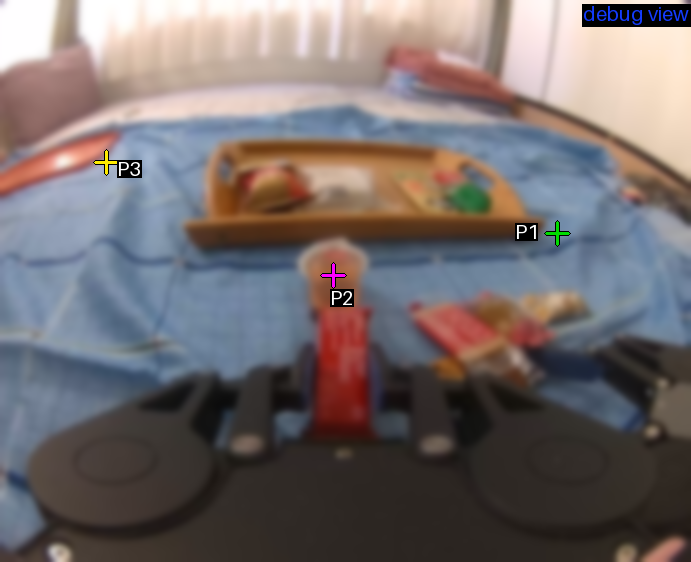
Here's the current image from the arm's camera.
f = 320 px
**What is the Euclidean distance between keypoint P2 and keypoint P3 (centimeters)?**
Roughly 51 cm in a straight line.

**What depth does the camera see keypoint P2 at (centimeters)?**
19 cm from the camera.

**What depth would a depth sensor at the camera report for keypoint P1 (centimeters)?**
34 cm.

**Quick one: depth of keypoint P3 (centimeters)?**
It's roughly 43 cm from the lens.

